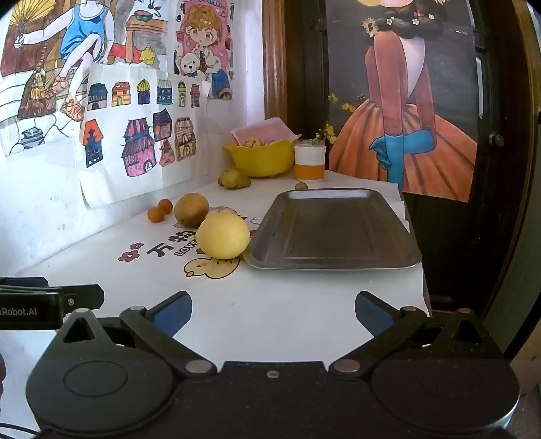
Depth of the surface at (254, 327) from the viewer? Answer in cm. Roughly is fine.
20 cm
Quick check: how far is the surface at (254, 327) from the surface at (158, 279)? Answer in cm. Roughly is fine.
13 cm
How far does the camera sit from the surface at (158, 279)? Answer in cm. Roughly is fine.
26 cm
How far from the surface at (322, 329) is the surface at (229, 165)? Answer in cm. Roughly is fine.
64 cm
